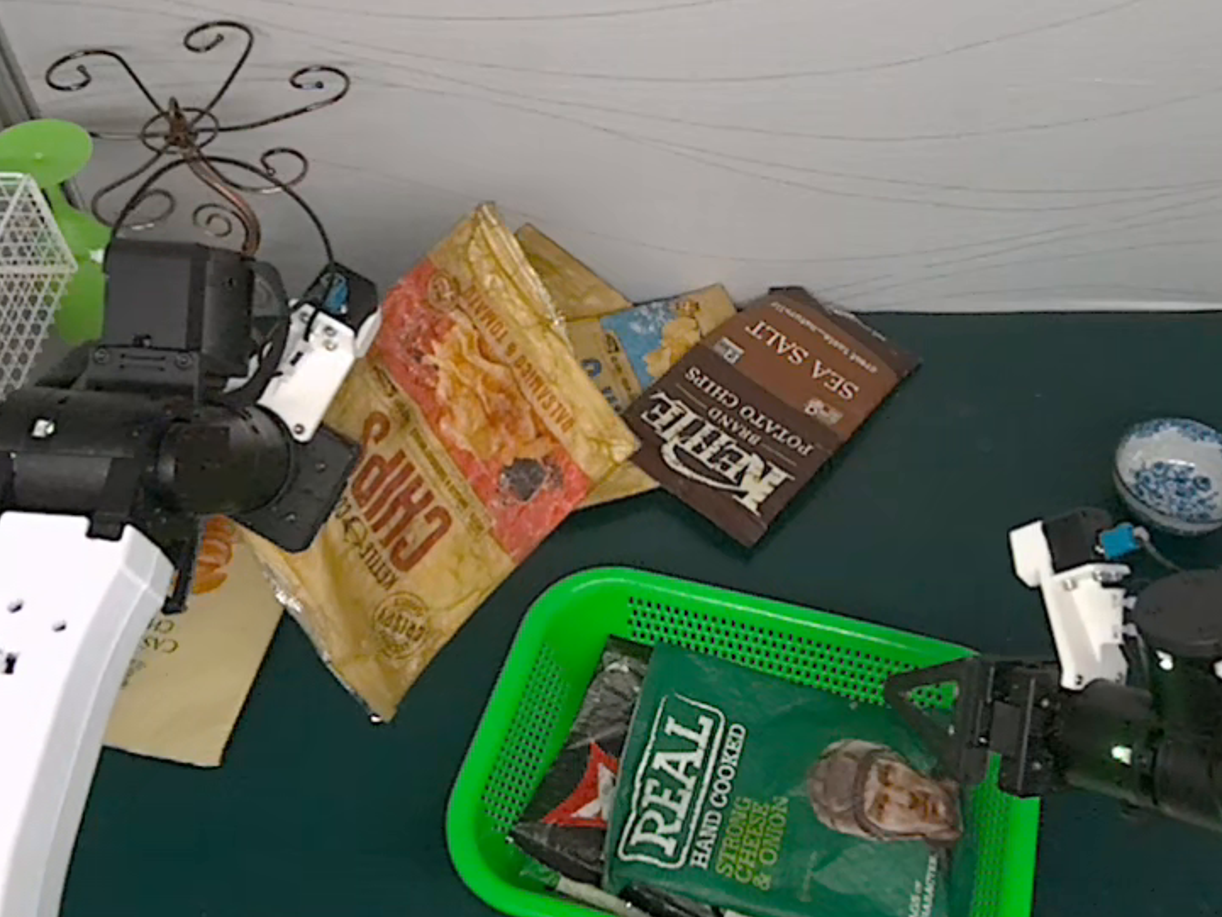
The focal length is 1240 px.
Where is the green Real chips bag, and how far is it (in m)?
(819, 811), 0.873 m
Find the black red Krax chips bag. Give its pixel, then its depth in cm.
(572, 833), 87.1 cm
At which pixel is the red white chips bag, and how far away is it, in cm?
(187, 665), 98.4 cm
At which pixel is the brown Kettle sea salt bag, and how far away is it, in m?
(751, 414), 1.139 m
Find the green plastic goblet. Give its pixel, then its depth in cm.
(44, 153), 88.2 cm
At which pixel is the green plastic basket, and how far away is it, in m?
(817, 799), 0.880 m
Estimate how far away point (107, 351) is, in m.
0.543
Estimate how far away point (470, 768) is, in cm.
83.9
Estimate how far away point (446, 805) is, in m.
0.820
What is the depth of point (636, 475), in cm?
110.1
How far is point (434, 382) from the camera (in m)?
0.850
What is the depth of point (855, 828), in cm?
86.2
